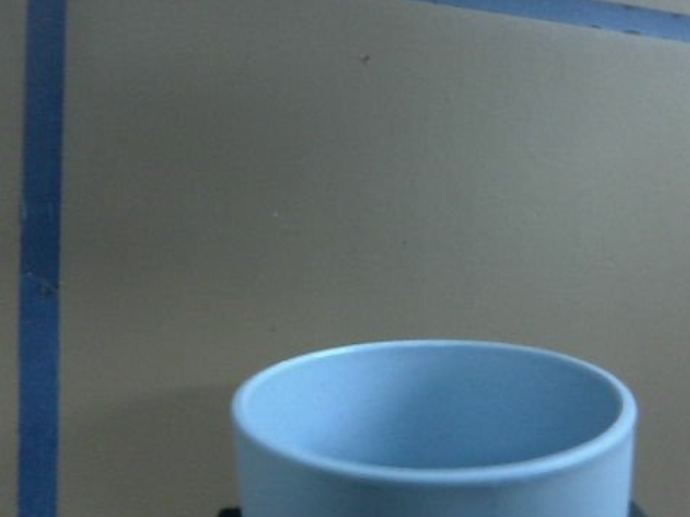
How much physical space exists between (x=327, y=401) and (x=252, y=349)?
0.093ft

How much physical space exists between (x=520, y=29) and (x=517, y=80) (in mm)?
18

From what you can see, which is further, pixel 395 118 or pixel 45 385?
pixel 395 118

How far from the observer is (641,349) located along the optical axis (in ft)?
0.793

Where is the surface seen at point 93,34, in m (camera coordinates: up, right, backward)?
(0.064, -0.072, -0.199)

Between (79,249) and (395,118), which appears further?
(395,118)

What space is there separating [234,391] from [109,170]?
7.4cm

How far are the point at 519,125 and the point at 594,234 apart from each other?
0.048 meters

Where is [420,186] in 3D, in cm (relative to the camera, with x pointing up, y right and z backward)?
(2.4, 2.5, -22.2)

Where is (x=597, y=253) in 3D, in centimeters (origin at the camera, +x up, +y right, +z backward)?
(0.2, 9.1, -23.8)

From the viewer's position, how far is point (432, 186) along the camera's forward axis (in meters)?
0.223

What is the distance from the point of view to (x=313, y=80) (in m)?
0.214

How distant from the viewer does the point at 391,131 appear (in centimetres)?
22.0

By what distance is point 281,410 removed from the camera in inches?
7.79

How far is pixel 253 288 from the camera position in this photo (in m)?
0.207

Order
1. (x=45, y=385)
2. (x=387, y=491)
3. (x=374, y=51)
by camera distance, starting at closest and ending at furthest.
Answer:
1. (x=387, y=491)
2. (x=45, y=385)
3. (x=374, y=51)

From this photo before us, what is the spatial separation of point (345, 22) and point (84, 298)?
11.6 cm

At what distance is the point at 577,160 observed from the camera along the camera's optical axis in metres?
0.238

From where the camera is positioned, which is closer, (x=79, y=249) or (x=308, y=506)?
(x=308, y=506)

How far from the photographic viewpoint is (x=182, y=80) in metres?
0.204

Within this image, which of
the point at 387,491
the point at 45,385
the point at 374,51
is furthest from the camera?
the point at 374,51

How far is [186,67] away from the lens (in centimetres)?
20.5

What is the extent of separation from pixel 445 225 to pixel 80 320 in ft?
0.380
